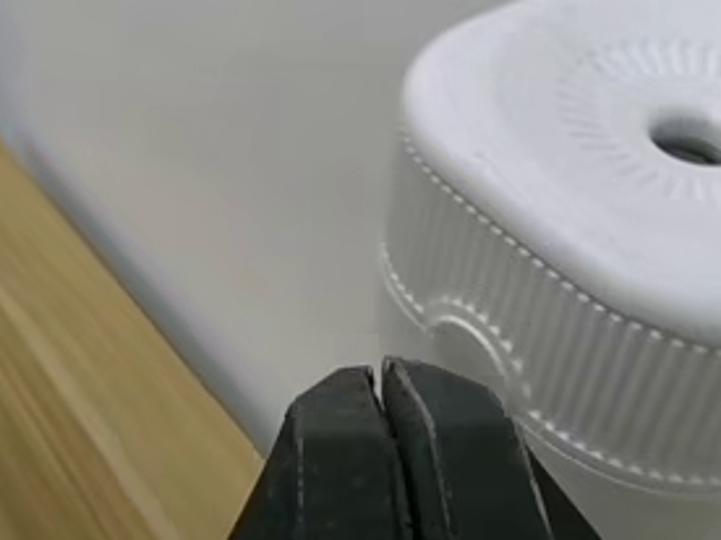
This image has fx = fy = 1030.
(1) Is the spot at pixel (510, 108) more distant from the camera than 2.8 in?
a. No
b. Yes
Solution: b.
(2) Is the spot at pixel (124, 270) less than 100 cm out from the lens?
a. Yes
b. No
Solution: a.
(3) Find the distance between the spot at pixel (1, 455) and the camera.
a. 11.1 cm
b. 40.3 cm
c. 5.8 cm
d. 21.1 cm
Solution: b.
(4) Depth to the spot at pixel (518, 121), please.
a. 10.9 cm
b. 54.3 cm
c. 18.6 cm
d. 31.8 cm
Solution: a.
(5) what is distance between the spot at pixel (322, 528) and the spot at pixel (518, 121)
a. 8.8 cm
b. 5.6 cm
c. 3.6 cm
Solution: b.
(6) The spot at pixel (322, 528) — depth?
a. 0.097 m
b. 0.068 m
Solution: b.
